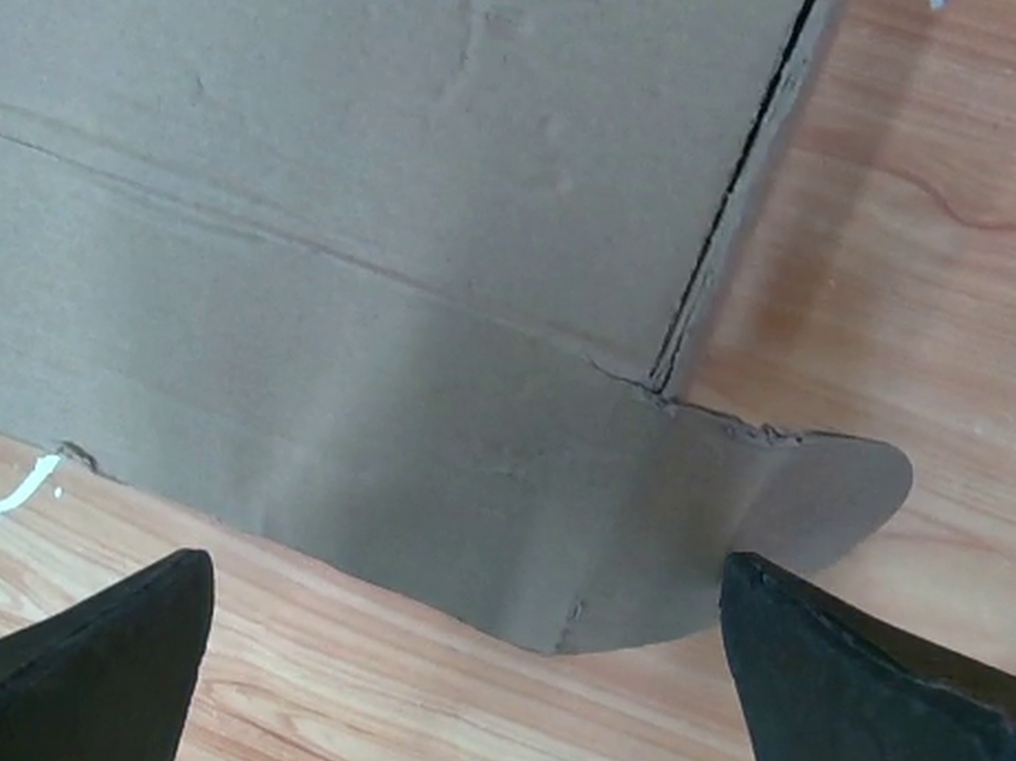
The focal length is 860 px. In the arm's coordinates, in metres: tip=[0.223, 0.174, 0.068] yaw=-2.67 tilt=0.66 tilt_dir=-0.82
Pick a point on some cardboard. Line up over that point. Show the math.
Cardboard: at (341, 234)
Spot straight below the gripper: (440, 562)
Offset right in the image ≈ -0.013 m
Offset up in the image ≈ 0.057 m
Image right, in the arm's axes = (cos(yaw), sin(yaw)) = (cos(-2.67), sin(-2.67)) = (-0.891, -0.454)
Image up, in the arm's axes = (-sin(yaw), cos(yaw)) = (0.454, -0.891)
Move = offset right · image right + offset up · image up = -0.013 · (-0.891, -0.454) + 0.057 · (0.454, -0.891) = (0.037, -0.045) m
Target = tip + move = (0.223, 0.174) + (0.037, -0.045) = (0.260, 0.129) m
Length of the move = √(0.037² + (-0.045)²) = 0.058 m
Lined up before moving (within 0.02 m)? 0.058 ≥ 0.02, so no
